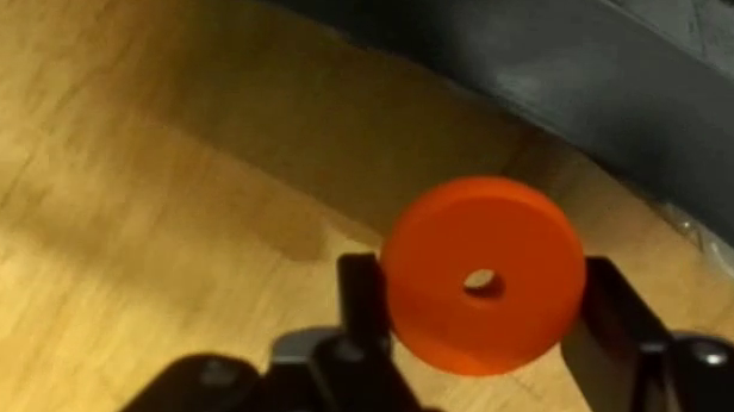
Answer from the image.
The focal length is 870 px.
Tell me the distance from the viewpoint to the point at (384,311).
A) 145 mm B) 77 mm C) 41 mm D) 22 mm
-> A)
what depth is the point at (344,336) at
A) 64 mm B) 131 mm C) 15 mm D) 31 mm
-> B)
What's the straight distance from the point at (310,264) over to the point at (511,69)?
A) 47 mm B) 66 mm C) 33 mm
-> B)
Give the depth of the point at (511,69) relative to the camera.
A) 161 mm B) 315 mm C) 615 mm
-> A)
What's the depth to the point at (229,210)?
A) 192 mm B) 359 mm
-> A)
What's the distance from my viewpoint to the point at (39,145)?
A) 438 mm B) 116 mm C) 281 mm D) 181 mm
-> D)
